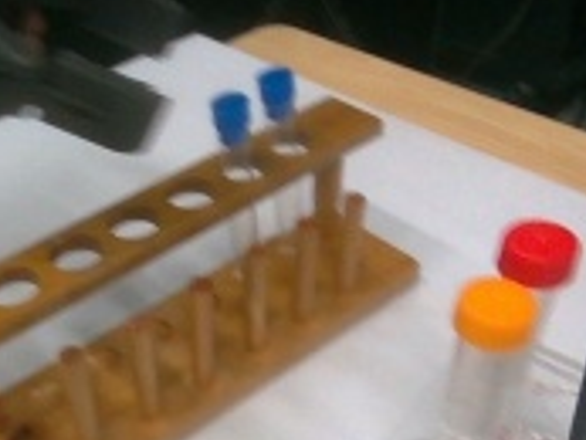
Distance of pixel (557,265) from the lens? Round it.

0.23 m

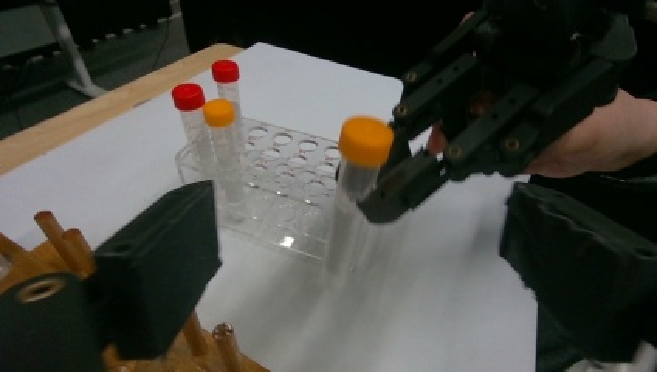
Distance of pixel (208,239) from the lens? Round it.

0.09 m

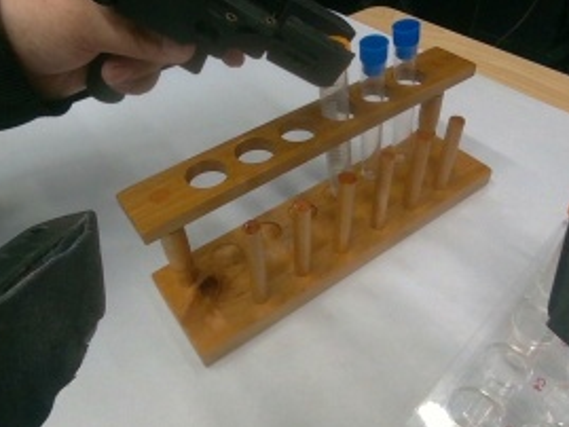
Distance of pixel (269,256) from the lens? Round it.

0.29 m

